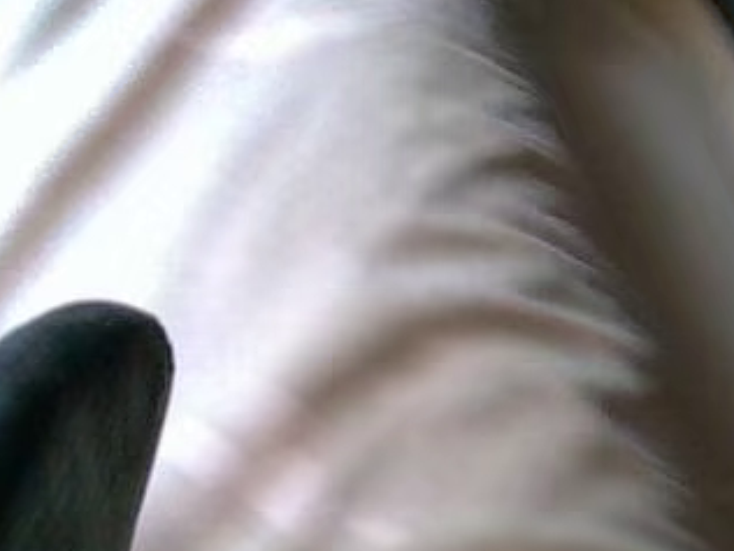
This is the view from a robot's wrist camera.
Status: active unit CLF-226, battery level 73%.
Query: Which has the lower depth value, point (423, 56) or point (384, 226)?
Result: Pretty sure it's point (384, 226).
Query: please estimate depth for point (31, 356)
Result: Somewhere near 8.3cm.
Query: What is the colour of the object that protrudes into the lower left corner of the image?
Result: The object in the lower left corner is black.
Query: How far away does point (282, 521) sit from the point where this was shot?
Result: 25.3cm or so.
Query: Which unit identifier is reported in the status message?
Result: The reported unit identifier is CLF-226.
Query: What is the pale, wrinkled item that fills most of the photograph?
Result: It appears to be a piece of fabric with folds and creases.
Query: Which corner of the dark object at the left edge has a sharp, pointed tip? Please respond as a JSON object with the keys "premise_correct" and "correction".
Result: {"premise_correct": false, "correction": "The dark object at the left edge has a rounded tip, not a sharp, pointed one."}
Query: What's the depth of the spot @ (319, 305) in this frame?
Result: Depth: 30.2cm.
